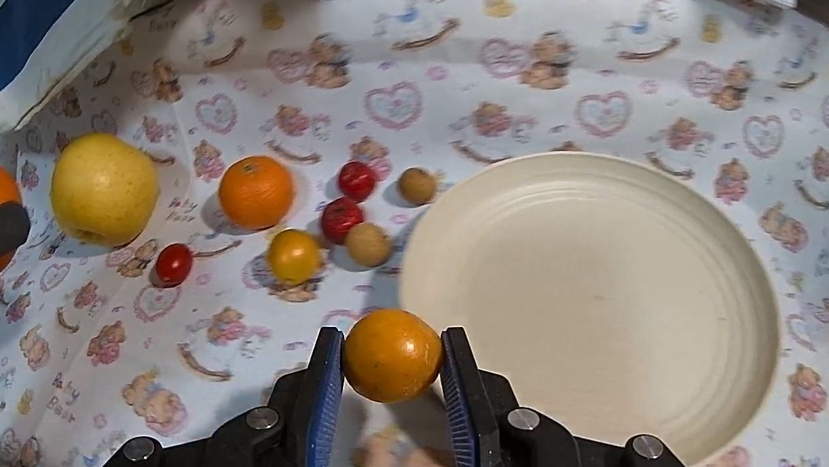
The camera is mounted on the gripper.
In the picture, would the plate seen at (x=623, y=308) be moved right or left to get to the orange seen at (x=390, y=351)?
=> left
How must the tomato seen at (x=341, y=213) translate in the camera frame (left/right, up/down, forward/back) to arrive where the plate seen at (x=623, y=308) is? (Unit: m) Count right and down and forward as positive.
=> [0.143, 0.048, -0.054]
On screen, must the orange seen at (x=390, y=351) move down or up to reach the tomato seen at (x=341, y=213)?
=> up
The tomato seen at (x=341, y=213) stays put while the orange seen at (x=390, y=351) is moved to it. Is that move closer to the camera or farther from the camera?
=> farther
